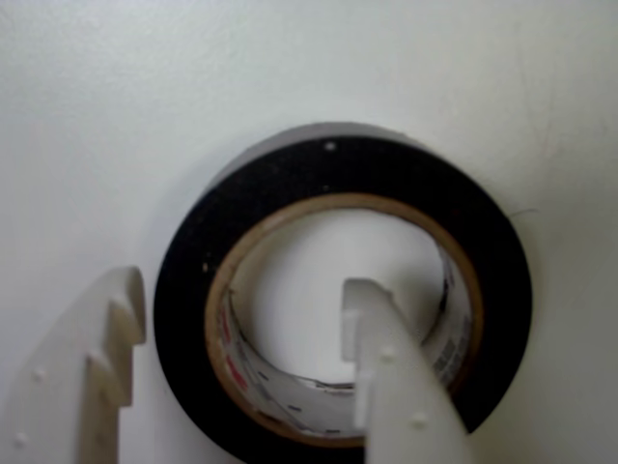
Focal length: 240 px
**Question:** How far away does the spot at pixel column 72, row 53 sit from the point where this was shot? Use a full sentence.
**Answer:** The spot at pixel column 72, row 53 appears at a camera distance of 9.2 centimeters.

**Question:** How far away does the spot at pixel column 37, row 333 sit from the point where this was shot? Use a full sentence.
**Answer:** The spot at pixel column 37, row 333 appears at a camera distance of 11.4 centimeters.

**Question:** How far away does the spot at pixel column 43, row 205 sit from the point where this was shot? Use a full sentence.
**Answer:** The spot at pixel column 43, row 205 appears at a camera distance of 10.4 centimeters.

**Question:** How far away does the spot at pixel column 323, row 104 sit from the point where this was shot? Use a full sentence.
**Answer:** The spot at pixel column 323, row 104 appears at a camera distance of 9.6 centimeters.

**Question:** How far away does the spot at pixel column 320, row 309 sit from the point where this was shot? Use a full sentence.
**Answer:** The spot at pixel column 320, row 309 appears at a camera distance of 11.5 centimeters.

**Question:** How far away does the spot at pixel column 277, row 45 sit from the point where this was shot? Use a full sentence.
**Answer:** The spot at pixel column 277, row 45 appears at a camera distance of 9.2 centimeters.

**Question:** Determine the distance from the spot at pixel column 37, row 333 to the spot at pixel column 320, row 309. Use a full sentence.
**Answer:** A string stretched from the spot at pixel column 37, row 333 to the spot at pixel column 320, row 309 would measure 13.9 centimeters.

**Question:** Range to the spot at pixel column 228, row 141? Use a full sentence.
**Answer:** Measured from the camera, the spot at pixel column 228, row 141 is 9.9 centimeters away.

